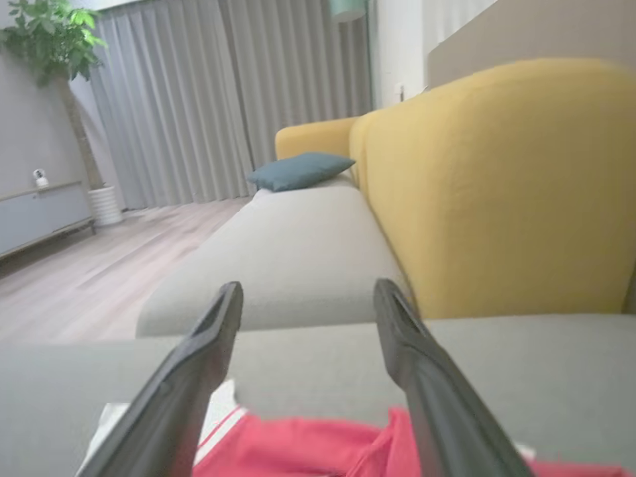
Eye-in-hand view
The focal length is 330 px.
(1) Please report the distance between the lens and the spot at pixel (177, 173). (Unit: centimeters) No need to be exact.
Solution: Its depth is about 376 cm.
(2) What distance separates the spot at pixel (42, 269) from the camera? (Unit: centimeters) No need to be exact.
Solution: Somewhere near 205 cm.
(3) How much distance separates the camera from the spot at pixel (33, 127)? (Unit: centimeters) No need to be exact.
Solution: The depth is 272 cm.
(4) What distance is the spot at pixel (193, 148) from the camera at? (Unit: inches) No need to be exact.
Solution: 145 in.
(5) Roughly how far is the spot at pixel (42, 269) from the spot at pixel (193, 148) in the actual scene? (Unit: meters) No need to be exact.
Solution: Close to 2.08 m.
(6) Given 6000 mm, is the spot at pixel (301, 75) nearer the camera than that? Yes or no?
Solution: yes
